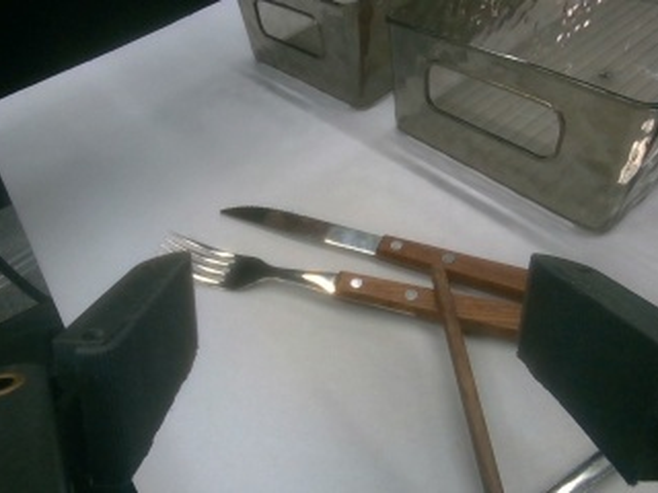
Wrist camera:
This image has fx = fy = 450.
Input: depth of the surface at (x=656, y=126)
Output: 0.180 m
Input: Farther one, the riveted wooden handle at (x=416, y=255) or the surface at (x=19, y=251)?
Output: the surface at (x=19, y=251)
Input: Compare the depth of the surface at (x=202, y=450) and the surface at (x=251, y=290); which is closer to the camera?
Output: the surface at (x=202, y=450)
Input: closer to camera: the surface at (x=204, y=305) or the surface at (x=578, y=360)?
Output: the surface at (x=578, y=360)
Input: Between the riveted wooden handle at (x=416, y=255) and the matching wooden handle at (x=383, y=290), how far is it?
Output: 0.028 m
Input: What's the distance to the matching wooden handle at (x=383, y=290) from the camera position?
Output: 0.213 m
